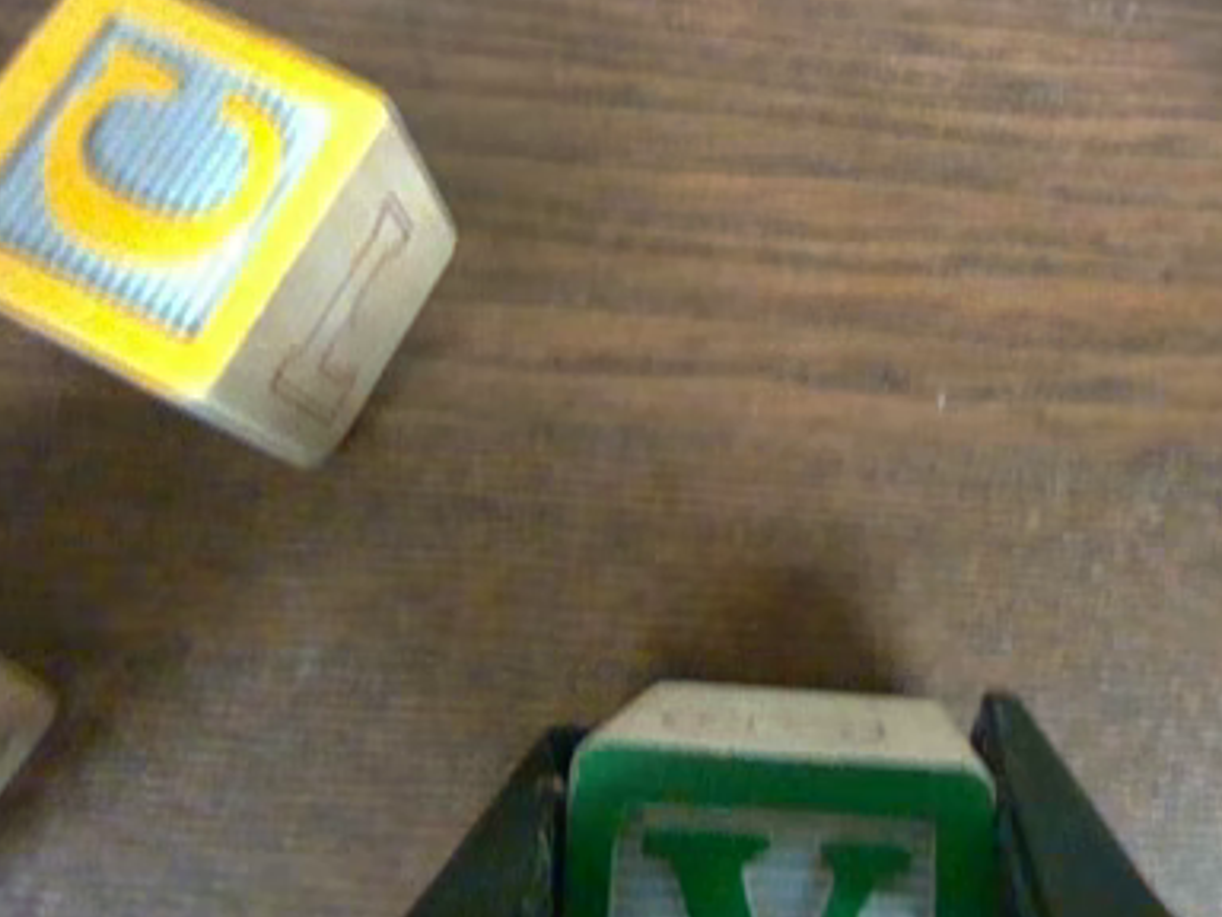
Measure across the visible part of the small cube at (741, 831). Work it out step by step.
Actual size ≈ 3.1 cm
Endpoints: (568, 831), (991, 831)
Apparent size = 991 - 568 = 423 px
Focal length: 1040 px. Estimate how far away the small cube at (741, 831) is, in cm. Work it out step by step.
Depth = focal length × actual size / apparent size = 1040 × 3.1 / 423 = 7.6 cm
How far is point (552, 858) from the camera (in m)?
0.071
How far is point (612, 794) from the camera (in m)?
0.074
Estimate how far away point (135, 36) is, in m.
0.087
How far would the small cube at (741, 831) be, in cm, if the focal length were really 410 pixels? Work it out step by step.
Depth = focal length × actual size / apparent size = 410 × 3.1 / 423 = 3.0 cm
